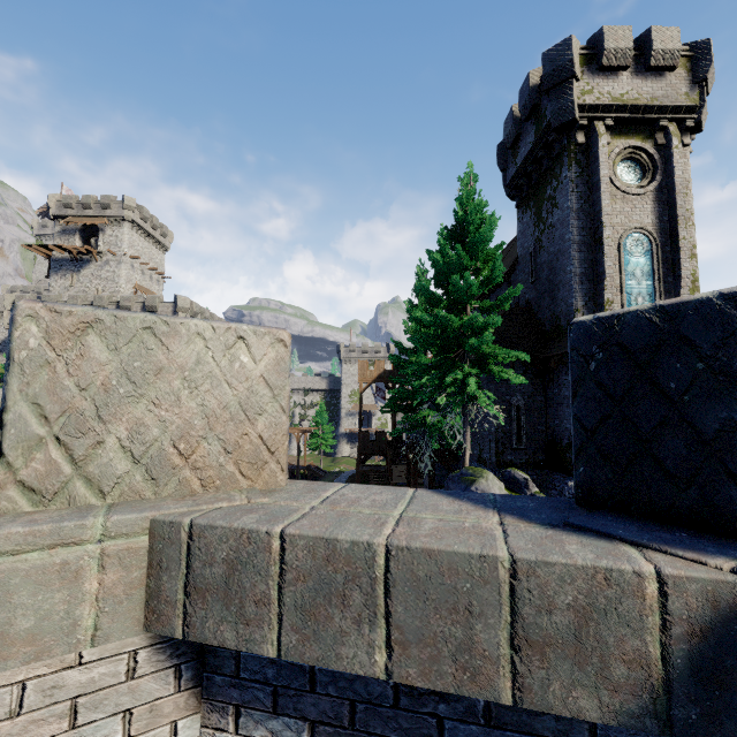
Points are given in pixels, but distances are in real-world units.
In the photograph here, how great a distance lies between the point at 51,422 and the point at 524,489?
15970mm

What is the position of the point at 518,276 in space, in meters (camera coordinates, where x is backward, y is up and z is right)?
(-22.73, 5.65, 9.27)

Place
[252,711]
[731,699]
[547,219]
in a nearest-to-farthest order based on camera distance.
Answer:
[731,699], [252,711], [547,219]

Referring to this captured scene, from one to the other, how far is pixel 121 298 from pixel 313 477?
108 feet

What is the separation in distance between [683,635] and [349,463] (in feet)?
217

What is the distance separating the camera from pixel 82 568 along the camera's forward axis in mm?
1558

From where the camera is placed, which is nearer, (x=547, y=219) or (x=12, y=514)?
(x=12, y=514)

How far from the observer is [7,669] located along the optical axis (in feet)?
4.66

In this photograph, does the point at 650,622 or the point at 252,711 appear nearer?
the point at 650,622

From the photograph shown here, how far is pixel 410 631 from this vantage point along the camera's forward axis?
136 centimetres

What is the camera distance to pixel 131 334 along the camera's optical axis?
1.94 metres

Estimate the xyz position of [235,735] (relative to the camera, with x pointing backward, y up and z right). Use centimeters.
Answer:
(-171, -170, -62)

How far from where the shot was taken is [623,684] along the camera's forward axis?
1187 mm

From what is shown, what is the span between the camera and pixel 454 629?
4.35 feet

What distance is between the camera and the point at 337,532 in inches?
59.0

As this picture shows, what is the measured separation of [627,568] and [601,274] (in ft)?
60.9

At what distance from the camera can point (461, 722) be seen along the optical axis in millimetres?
1504

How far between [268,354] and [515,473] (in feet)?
49.8

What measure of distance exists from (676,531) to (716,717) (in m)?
0.59

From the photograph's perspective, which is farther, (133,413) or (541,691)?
(133,413)

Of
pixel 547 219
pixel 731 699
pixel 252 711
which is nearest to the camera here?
pixel 731 699

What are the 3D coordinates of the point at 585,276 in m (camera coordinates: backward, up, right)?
(-16.84, 4.18, 9.92)

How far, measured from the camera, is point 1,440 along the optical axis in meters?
1.68
